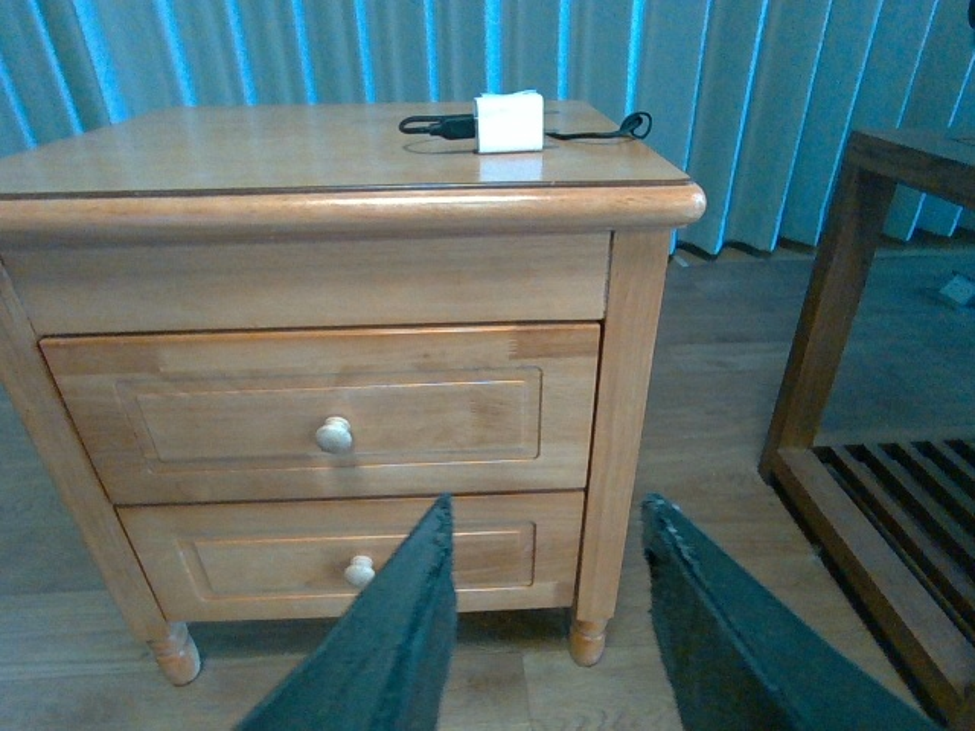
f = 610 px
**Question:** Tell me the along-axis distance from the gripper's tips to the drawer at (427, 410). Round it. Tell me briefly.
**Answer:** 28 centimetres.

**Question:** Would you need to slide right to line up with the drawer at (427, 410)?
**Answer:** No.

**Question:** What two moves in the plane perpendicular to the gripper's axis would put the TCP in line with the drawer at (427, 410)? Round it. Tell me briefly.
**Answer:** Go 5 centimetres to the left and 17 centimetres down.

